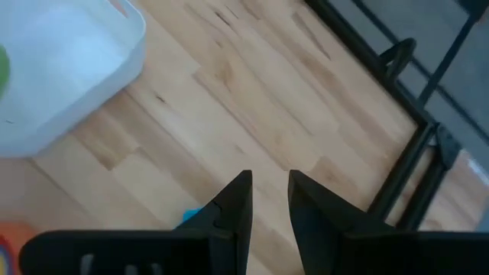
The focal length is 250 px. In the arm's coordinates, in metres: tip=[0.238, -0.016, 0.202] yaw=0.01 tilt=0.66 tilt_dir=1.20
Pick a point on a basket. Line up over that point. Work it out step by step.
Basket: at (62, 69)
Going straight down, the gripper lands at: (206, 194)
Error right in the picture ~ -0.180 m
Error up in the picture ~ 0.143 m
Picture right, in the arm's axes = (cos(yaw), sin(yaw)) = (cos(0.01), sin(0.01)) = (1.000, 0.010)
Picture up, in the arm's axes = (-sin(yaw), cos(yaw)) = (-0.010, 1.000)
Move = error right * picture right + error up * picture up = -0.180 * (1.000, 0.010) + 0.143 * (-0.010, 1.000) = (-0.181, 0.141) m
New position = tip + move = (0.238, -0.016) + (-0.181, 0.141) = (0.057, 0.125) m
Distance to move = sqrt((-0.181)**2 + 0.141**2) = 0.229 m
Lined up before the move (within 0.02 m)? 0.229 >= 0.02, so no
